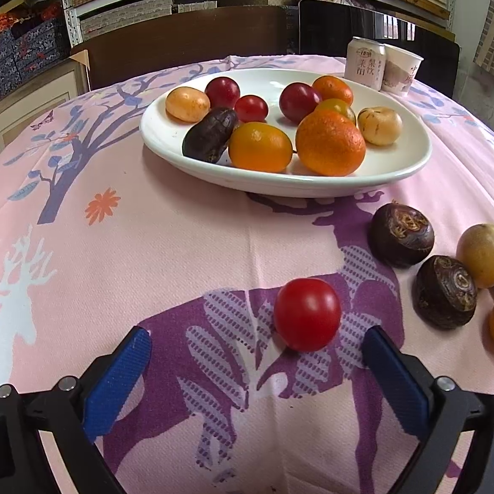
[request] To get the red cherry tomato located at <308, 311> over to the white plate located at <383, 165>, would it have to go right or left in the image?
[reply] right
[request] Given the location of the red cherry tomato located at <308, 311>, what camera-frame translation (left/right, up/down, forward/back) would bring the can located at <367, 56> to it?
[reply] left by 14.7 cm, down by 32.3 cm, back by 18.3 cm
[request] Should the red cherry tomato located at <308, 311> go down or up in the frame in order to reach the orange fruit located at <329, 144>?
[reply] up
